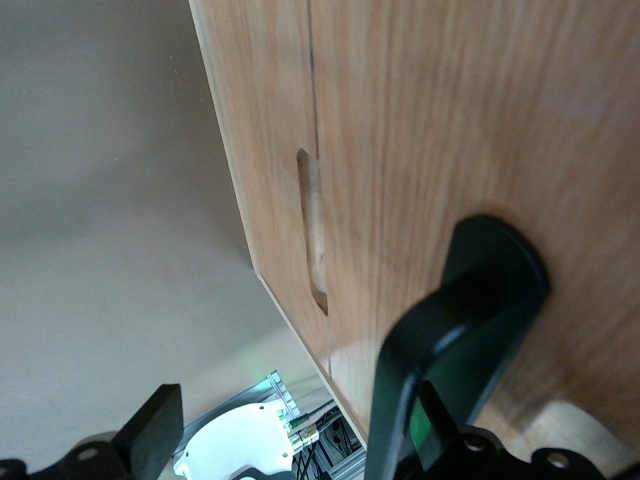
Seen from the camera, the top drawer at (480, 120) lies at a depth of 91 mm.
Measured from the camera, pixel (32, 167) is 268 mm away.
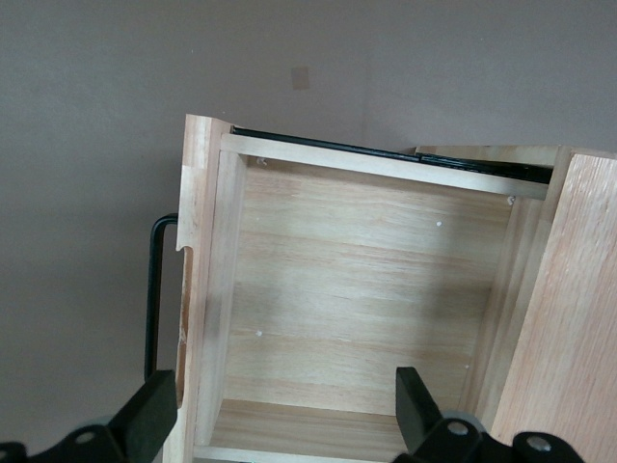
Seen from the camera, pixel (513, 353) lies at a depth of 270 mm.
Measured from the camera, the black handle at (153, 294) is 316 mm away.
